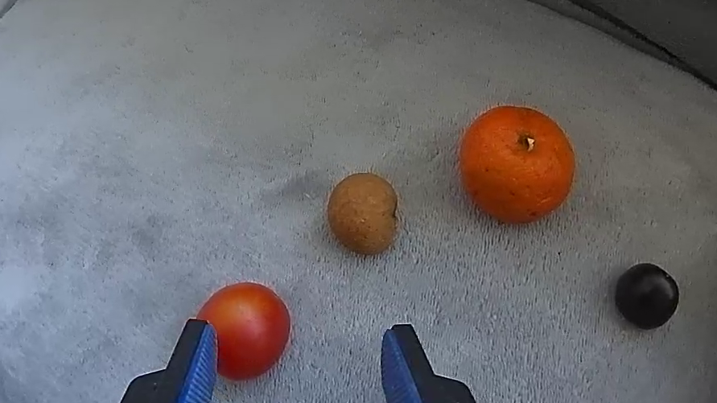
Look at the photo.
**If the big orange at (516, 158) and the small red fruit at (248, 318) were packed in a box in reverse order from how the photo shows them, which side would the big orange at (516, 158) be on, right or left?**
left

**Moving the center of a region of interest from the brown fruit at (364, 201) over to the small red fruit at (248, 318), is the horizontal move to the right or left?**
left

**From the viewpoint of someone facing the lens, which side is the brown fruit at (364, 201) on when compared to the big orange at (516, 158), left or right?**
right

